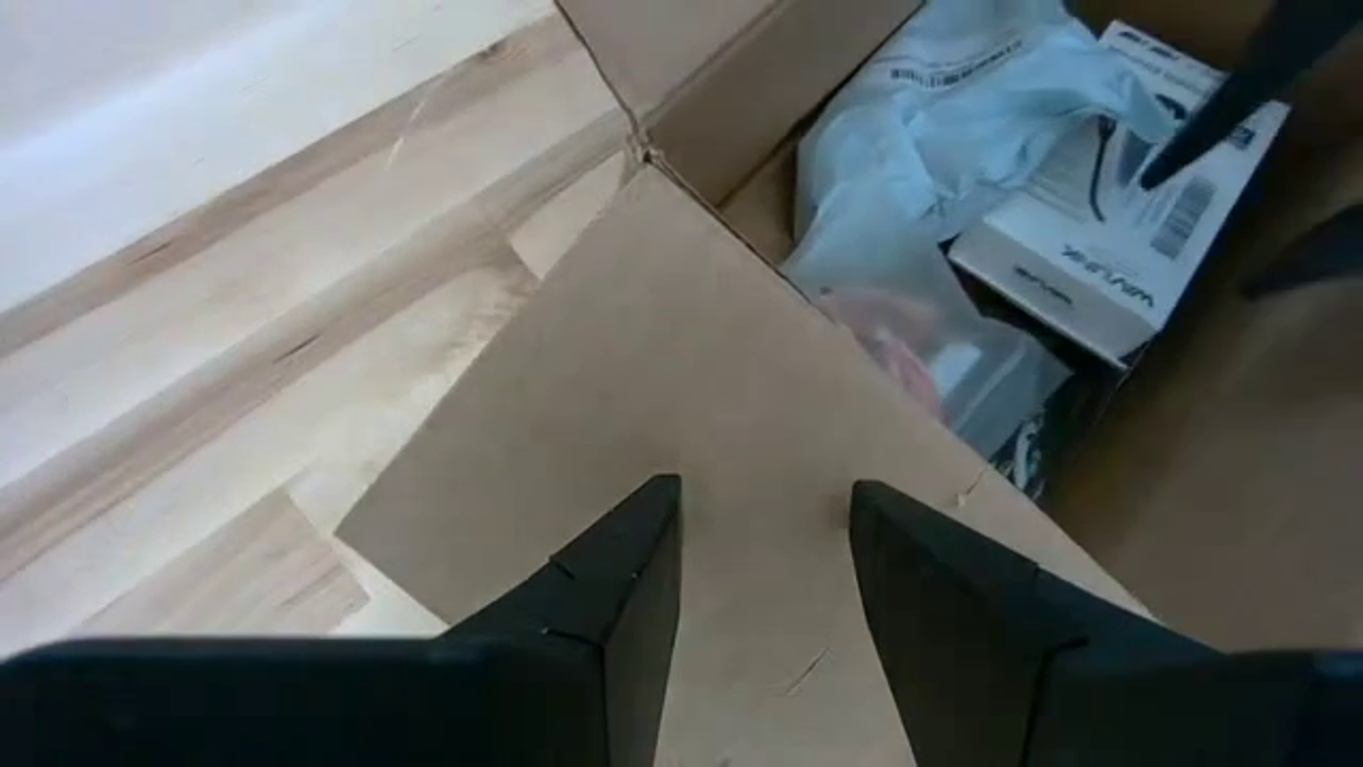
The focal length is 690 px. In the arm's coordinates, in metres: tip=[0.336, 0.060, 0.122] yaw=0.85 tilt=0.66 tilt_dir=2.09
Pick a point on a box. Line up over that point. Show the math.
Box: at (546, 444)
Going straight down, the gripper lands at: (724, 518)
Error right in the image: about -0.032 m
Error up in the image: about 0.013 m
Image right, in the arm's axes = (cos(yaw), sin(yaw)) = (cos(0.85), sin(0.85)) = (0.660, 0.751)
Image up, in the arm's axes = (-sin(yaw), cos(yaw)) = (-0.751, 0.660)
Move = error right * image right + error up * image up = -0.032 * (0.660, 0.751) + 0.013 * (-0.751, 0.660) = (-0.031, -0.015) m
Target = tip + move = (0.336, 0.060) + (-0.031, -0.015) = (0.305, 0.045) m
Distance to move = sqrt((-0.031)^2 + (-0.015)^2) = 0.034 m
Lined up to begin with (within 0.02 m)? 0.034 >= 0.02, so no
